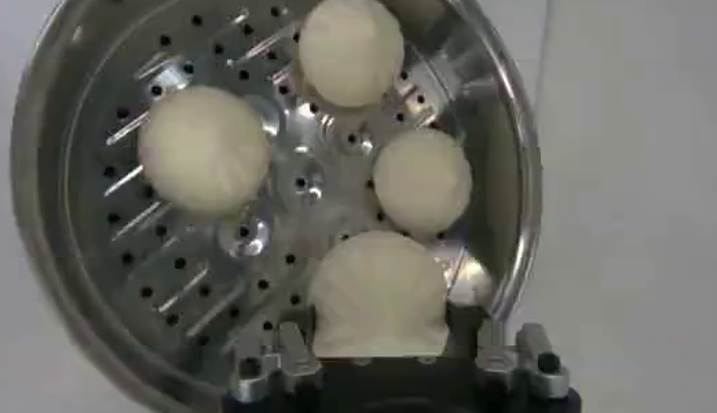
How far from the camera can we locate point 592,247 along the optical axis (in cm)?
45.7

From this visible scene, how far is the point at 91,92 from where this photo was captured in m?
0.258

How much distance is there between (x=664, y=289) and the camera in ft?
1.479

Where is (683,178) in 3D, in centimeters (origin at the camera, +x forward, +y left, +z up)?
(46.9, -34.5, 3.0)

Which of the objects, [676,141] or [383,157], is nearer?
[383,157]

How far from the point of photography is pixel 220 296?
285 mm

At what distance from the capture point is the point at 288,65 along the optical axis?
311mm

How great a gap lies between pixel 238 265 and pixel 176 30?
0.154 meters

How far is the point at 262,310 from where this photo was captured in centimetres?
29.4

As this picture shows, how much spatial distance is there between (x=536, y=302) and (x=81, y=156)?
0.428 meters

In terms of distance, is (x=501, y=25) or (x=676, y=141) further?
(x=501, y=25)

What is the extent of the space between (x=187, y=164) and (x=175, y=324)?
4.00 inches

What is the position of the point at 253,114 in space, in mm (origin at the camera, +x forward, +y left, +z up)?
(266, 62, 54)

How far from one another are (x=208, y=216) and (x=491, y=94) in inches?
7.93

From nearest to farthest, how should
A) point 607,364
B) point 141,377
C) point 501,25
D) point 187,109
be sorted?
point 141,377
point 187,109
point 607,364
point 501,25

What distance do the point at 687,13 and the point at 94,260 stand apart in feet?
1.998

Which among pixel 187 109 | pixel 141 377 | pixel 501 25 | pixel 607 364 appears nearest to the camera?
pixel 141 377

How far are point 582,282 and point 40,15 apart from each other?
56.6cm

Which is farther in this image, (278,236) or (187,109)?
(278,236)

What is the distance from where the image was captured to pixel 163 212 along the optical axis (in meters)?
0.275

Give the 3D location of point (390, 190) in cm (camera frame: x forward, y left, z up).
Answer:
(31.2, -2.2, 1.1)

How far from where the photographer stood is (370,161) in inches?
12.92

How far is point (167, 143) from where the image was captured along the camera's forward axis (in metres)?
0.241
